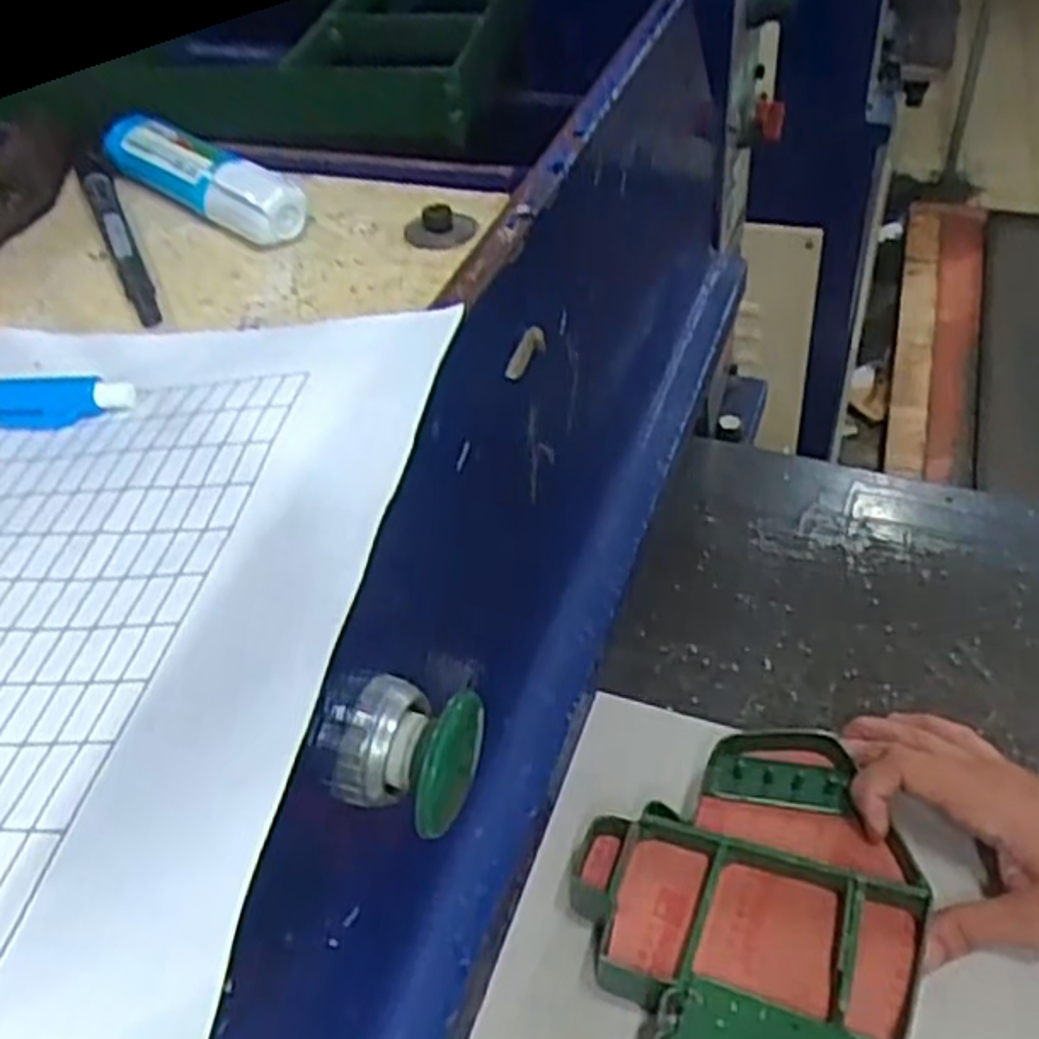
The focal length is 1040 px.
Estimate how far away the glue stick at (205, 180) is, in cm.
35.3
